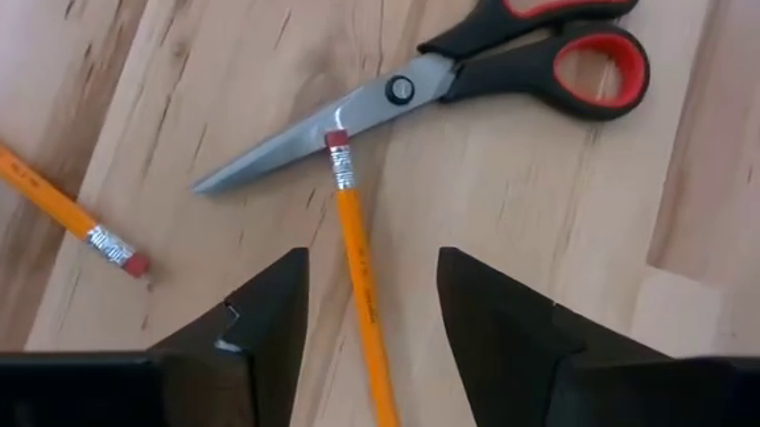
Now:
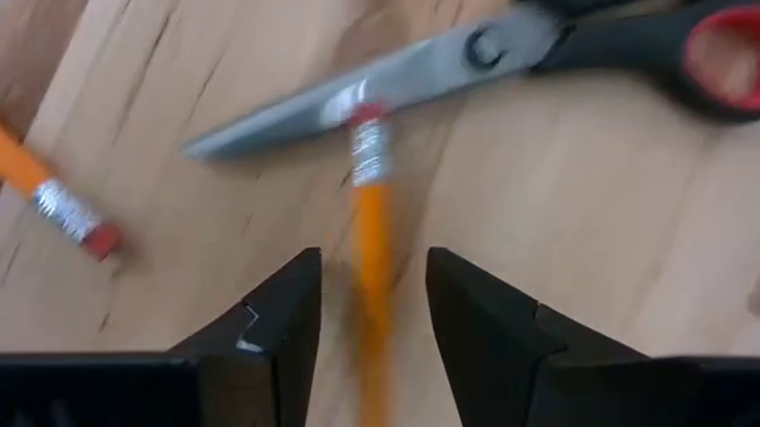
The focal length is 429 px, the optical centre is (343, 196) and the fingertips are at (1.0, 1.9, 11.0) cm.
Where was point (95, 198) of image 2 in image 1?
[130, 234]
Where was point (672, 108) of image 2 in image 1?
[555, 116]
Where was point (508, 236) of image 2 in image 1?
[442, 224]
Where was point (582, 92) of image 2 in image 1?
[482, 112]
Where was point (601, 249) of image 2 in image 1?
[517, 227]
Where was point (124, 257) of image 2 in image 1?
[155, 275]
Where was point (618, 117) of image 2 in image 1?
[513, 127]
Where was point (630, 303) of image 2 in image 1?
[547, 267]
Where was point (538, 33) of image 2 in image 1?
[440, 74]
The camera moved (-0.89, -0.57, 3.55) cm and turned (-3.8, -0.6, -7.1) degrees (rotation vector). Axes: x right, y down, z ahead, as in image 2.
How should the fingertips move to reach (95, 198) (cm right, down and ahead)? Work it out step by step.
Match in image 1: (130, 234)
Lens distortion: small
With the camera's turn undone = (130, 234) rotated by (3.8, 0.6, 7.1) degrees = (135, 179)
Parallax in x = 135 − 95 = 40 px
Pixels from centre = 135 − 343 = -208 px
Depth = (focal length × move right − pixels from centre × move ahead) ÷ parallax = (429 × (-0.89) − (-208) × 3.55) ÷ 40 = (-381.81 − (-738.4)) ÷ 40 = 356.59 ÷ 40 = 8.9 cm
Right of the camera = (x − centre x) × depth ÷ focal length = (95 − 343) × 8.9 ÷ 429 = -5.1 cm
Down from the camera = (y − centre y) × depth ÷ focal length = (198 − 196) × 8.9 ÷ 429 = 0.0 cm
From the fingertips = (right, down, depth) − fingertips = (-5.1, 0.0, 8.9) − (1.0, 1.9, 11.0) = (-6.1, -1.9, -2.1) cm
If I closed now, would that point be between the fingertips? no
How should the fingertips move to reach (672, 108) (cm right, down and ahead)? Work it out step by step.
Match in image 1: (555, 116)
Lens distortion: small
With the camera's turn undone = (555, 116) rotated by (3.8, 0.6, 7.1) degrees = (574, 113)
Parallax in x = 574 − 672 = -98 px
Pixels from centre = 574 − 343 = 231 px
Depth = (focal length × move right − pixels from centre × move ahead) ÷ parallax = (429 × (-0.89) − 231 × 3.55) ÷ (-98) = (-381.81 − 820.05) ÷ (-98) = -1201.86 ÷ (-98) = 12.3 cm
Right of the camera = (x − centre x) × depth ÷ focal length = (672 − 343) × 12.3 ÷ 429 = 9.4 cm
Down from the camera = (y − centre y) × depth ÷ focal length = (108 − 196) × 12.3 ÷ 429 = -2.5 cm
From the fingertips = (right, down, depth) − fingertips = (9.4, -2.5, 12.3) − (1.0, 1.9, 11.0) = (8.4, -4.4, 1.3) cm
If I closed now, would that point be between the fingertips? no
